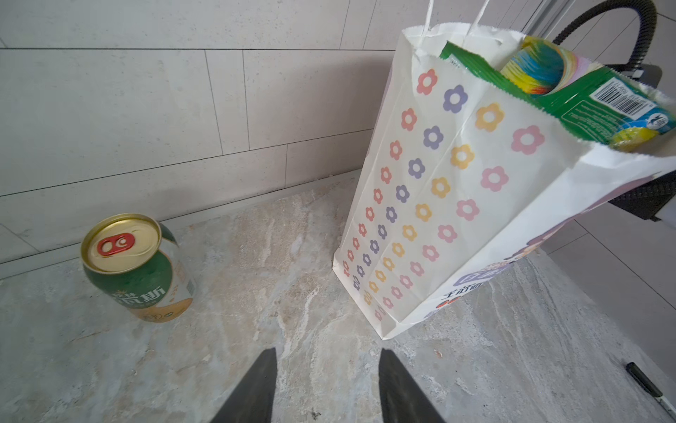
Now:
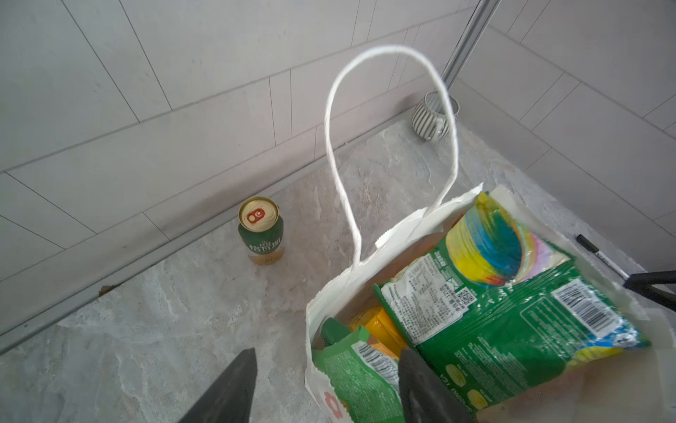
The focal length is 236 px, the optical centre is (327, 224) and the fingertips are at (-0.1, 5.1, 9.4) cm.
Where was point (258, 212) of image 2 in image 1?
[122, 239]
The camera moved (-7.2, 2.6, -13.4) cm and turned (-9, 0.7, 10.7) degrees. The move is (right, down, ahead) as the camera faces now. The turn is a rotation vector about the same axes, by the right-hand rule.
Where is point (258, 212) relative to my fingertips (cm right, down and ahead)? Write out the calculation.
Same point in image 1: (122, 239)
Lens distortion: small
With the camera's turn undone = (122, 239) rotated by (9, -0.7, -10.7) degrees = (122, 240)
Parallax in x = 122 - 258 = -136 px
Pixels from centre = 122 - 327 = -205 px
Depth = (focal length · move right - pixels from centre · move ahead) / parallax = (236 · (-7.2) - (-205) · (-13.4)) / (-136) = (-1699.2 - 2747) / (-136) = -4446.2 / (-136) = 32.7 cm
Right of the camera = (x - centre x) · depth / focal length = (258 - 327) · 32.7 / 236 = -9.6 cm
Down from the camera = (y - centre y) · depth / focal length = (212 - 224) · 32.7 / 236 = -1.7 cm
From the fingertips = (right, down, depth) - fingertips = (-9.6, -1.7, 32.7) - (-0.1, 5.1, 9.4) = (-9.5, -6.8, 23.3) cm
Would the fingertips close on that exact spot? no
